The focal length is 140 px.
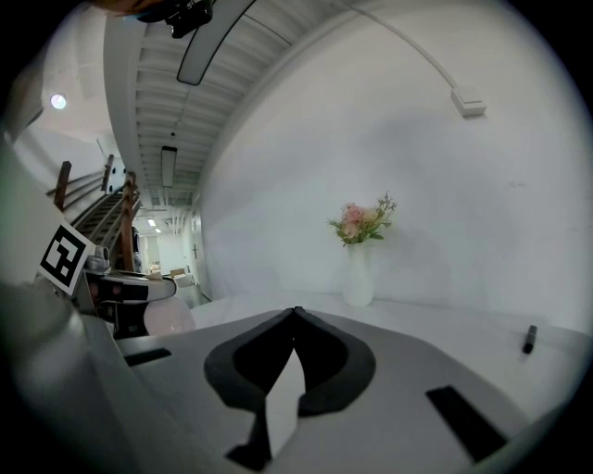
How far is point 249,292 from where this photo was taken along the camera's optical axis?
1021mm

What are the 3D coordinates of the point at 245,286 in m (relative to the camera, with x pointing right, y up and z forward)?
(-0.415, -0.389, 1.069)

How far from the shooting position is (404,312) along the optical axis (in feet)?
0.959

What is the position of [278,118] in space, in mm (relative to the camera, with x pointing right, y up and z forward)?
(-104, 711, 669)

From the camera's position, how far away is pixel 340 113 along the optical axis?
0.428 m

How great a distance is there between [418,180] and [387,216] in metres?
0.156

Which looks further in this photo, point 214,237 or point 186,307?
point 214,237

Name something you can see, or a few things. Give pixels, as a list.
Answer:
- pink bottle (170,318)

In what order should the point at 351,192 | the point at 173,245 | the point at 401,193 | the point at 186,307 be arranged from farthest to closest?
the point at 173,245, the point at 351,192, the point at 401,193, the point at 186,307

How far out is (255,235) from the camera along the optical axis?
889 millimetres

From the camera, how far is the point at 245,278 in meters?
1.050

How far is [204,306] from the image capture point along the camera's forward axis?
0.479 m

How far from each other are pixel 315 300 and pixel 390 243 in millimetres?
316

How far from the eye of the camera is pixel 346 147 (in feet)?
1.438

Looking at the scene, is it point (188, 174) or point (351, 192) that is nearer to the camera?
point (351, 192)

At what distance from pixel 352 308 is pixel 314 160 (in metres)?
0.567

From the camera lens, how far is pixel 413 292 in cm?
32.6

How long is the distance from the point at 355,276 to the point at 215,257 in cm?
170.0
